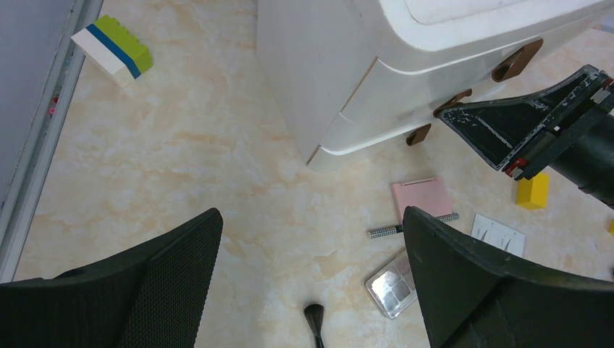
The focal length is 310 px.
Estimate how far the yellow block seen at column 531, row 199 sits to the left or right of the gripper tips. Measure in centimetres.
right 30.0
would 40cm of forward travel leave the gripper short of the yellow block seen at column 531, row 199
No
